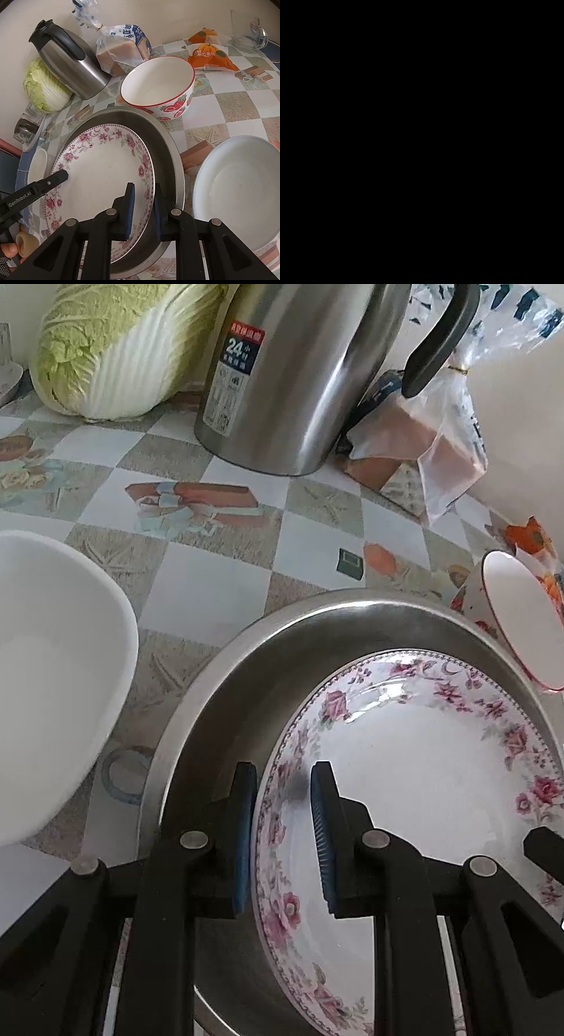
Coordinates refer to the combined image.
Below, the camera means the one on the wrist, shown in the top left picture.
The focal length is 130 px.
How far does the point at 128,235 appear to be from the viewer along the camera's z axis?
0.06 metres

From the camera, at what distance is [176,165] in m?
0.11

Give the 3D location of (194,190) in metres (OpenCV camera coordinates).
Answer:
(0.048, 0.044, 0.104)

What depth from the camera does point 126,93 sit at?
0.20 metres

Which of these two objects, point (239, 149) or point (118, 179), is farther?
point (118, 179)

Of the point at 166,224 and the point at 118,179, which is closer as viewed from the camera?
the point at 166,224

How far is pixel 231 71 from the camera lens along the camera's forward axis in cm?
19.6

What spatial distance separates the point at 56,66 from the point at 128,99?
24.4 cm

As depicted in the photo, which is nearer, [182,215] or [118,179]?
[182,215]

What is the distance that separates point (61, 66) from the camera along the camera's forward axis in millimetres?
257

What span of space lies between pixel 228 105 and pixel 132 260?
247mm

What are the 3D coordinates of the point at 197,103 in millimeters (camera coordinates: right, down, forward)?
(96, -62, 200)

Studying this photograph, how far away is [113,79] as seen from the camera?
0.34m

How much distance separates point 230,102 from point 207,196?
15.7 cm

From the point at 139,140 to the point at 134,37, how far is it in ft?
0.82

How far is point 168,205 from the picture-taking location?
0.08 m

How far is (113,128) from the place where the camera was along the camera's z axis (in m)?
0.17

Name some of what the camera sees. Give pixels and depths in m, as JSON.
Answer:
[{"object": "strawberry bowl", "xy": [161, 86], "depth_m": 0.233}]
